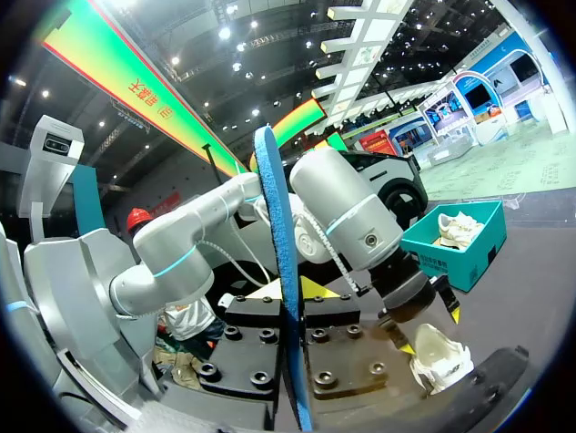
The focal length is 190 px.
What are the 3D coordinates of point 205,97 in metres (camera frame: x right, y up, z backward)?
(-2.634, 3.696, -4.810)

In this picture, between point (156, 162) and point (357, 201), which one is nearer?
point (357, 201)

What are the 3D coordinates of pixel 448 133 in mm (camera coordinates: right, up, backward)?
(5750, 2906, -4656)

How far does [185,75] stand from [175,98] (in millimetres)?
769

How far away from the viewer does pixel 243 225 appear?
105.46 inches

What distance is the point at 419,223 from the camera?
2.251 feet

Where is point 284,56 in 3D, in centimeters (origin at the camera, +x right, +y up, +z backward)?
(-15.2, 495.2, -447.3)

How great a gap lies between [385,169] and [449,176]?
2.645 m

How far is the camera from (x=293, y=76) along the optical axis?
5.386m

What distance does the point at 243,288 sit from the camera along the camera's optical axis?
2701 millimetres

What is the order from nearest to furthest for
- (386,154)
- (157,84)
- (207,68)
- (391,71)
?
(386,154)
(157,84)
(207,68)
(391,71)

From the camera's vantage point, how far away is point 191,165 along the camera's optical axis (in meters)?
6.247

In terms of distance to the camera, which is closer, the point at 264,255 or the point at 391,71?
the point at 264,255

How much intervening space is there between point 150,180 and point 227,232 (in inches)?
230.93

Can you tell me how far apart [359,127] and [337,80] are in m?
2.168

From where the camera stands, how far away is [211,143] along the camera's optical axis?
6.215m

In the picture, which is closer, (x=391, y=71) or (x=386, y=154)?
(x=386, y=154)

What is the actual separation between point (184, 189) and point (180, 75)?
154.27 inches

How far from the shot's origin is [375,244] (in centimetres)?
23.1

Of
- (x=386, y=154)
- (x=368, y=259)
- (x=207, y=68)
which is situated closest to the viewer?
(x=368, y=259)

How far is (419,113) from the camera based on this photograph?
5849 mm

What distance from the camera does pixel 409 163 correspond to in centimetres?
267.7

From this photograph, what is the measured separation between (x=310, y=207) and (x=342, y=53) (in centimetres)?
754.5
